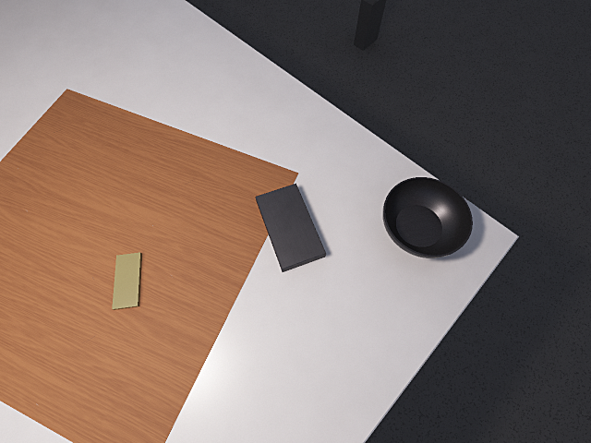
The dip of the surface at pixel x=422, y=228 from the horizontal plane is 0 deg.
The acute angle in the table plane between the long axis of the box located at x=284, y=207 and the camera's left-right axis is 70 deg.
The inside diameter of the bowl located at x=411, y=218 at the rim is 4.3 inches.
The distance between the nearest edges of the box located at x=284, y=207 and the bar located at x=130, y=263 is 6.7 inches.
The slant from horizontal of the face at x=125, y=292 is 0 deg.
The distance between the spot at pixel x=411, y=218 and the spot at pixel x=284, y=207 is 7.0 inches.
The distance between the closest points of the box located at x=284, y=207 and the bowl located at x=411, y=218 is 3.3 inches.
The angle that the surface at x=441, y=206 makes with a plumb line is 48 deg.
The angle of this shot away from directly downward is 24 deg.
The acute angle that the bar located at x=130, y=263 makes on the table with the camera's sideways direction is 82 deg.
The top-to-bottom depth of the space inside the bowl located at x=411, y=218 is 1.4 inches.
